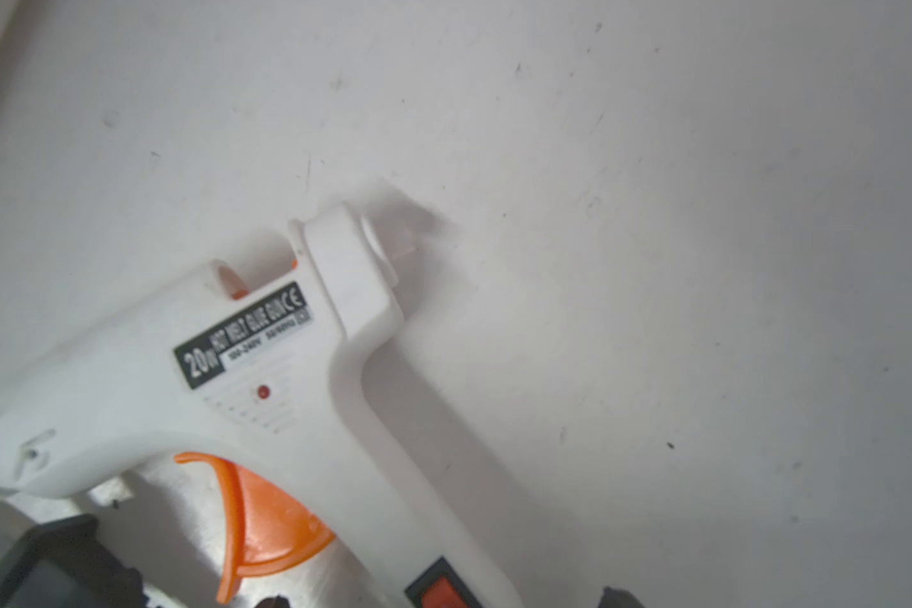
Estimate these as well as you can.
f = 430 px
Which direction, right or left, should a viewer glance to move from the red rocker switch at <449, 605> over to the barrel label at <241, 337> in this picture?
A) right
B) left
B)

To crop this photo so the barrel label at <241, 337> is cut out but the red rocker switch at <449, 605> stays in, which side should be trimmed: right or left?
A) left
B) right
A)

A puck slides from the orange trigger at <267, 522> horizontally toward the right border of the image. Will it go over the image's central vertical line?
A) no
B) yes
B)

